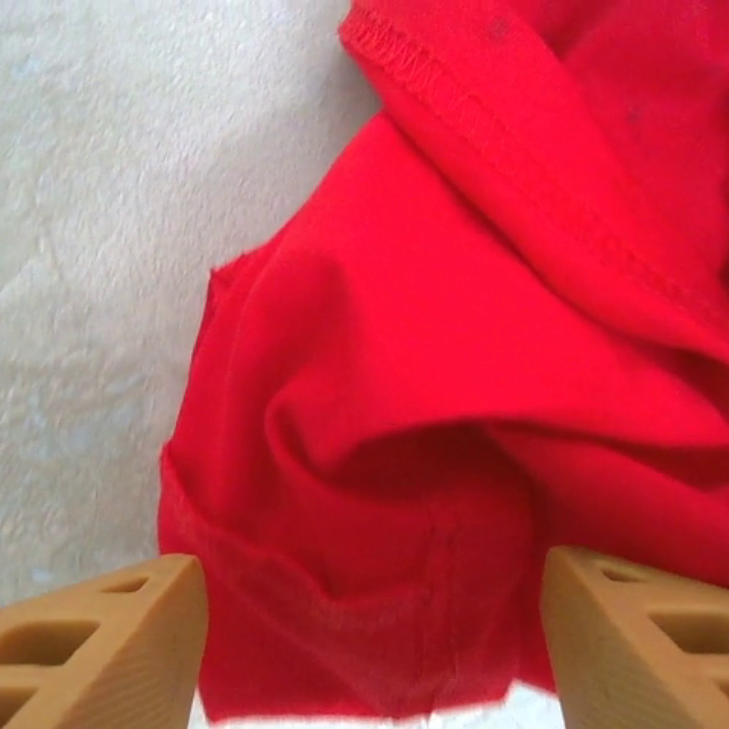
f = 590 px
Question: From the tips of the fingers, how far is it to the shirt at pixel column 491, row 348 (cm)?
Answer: Roughly 4.1cm.

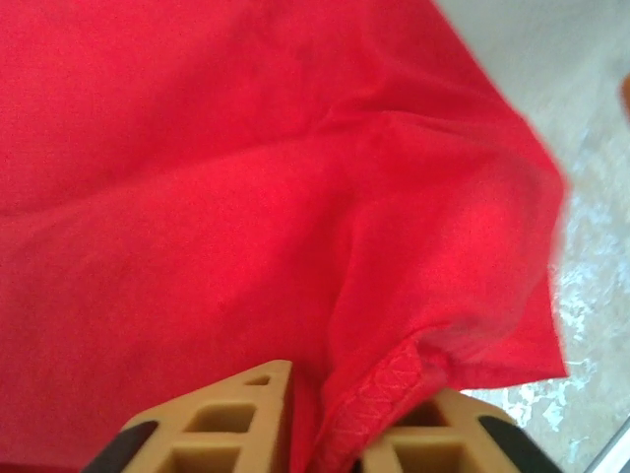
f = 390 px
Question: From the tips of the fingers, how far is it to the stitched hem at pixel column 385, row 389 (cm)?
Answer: Roughly 3.1cm.

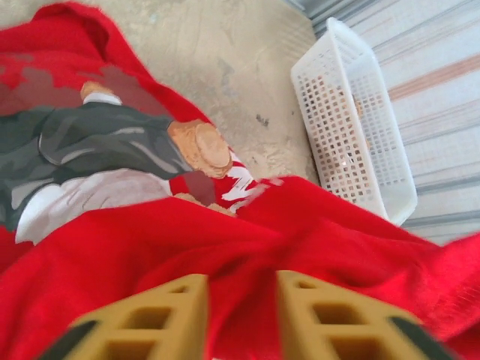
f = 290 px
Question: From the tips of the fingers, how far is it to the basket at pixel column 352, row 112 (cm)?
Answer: Roughly 40.7cm.

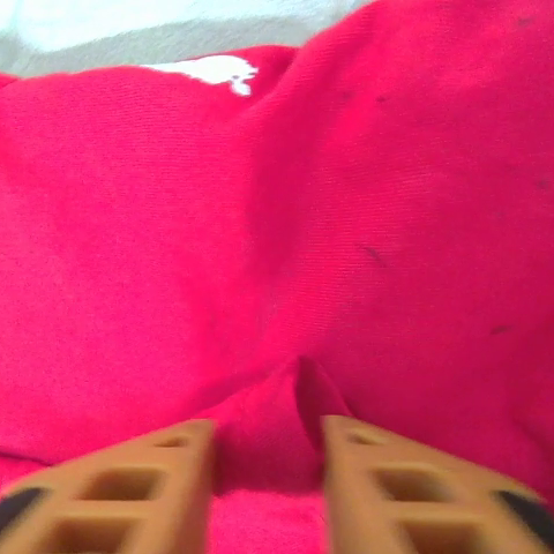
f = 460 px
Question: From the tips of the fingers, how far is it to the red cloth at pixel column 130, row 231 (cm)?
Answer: Roughly 5.9cm.

